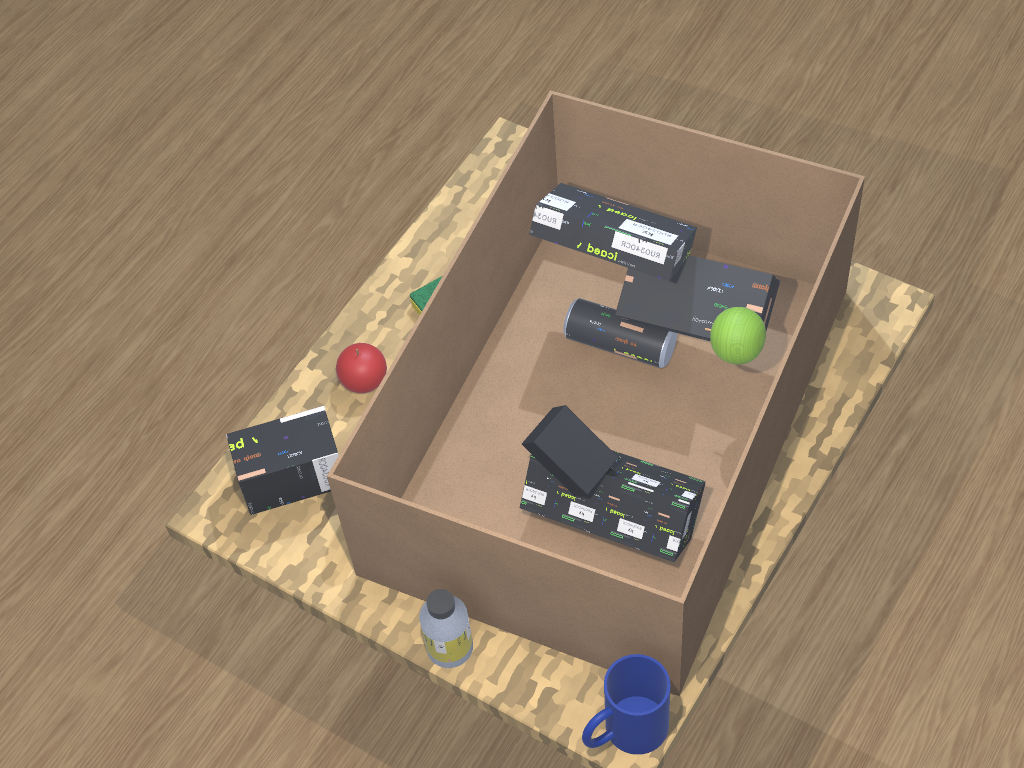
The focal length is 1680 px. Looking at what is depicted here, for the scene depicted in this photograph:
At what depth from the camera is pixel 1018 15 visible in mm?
3717

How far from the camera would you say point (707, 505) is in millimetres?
1968

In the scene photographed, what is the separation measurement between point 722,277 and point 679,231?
7.6 centimetres

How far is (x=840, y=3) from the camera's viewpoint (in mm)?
3774

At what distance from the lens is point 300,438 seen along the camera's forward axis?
1970 millimetres

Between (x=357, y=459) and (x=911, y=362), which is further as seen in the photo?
(x=911, y=362)

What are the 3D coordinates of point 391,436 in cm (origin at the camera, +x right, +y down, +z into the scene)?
(-13.7, 6.0, 190.2)

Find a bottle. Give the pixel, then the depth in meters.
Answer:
(446,629), 1.806 meters

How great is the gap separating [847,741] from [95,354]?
1.632 m

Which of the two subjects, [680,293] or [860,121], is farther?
[860,121]

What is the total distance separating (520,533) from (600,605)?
0.245m

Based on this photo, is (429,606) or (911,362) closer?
(429,606)

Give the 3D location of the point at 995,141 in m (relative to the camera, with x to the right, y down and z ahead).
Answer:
(1.013, -0.508, 3.511)

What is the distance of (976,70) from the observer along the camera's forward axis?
11.909 feet

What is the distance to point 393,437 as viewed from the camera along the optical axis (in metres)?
1.909

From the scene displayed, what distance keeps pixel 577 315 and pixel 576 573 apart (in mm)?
465

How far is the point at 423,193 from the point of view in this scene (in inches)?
138.95

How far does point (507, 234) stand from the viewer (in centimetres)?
206.9
